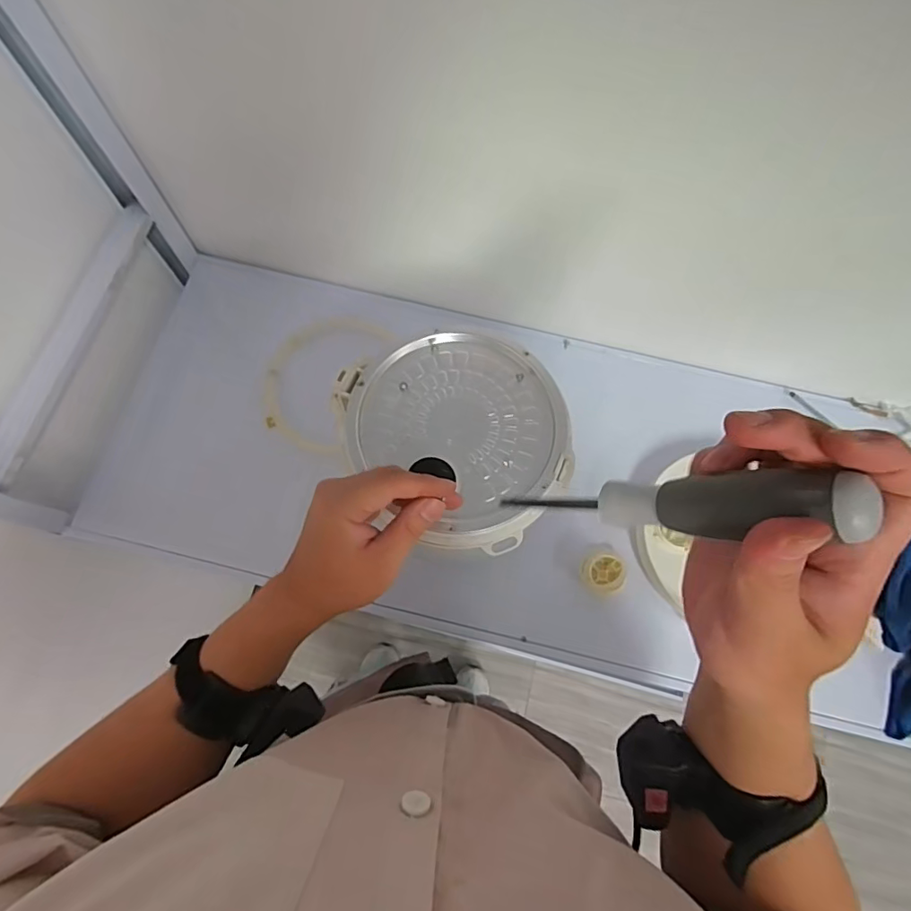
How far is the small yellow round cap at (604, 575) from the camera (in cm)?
58.0
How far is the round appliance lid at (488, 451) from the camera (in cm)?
44.2
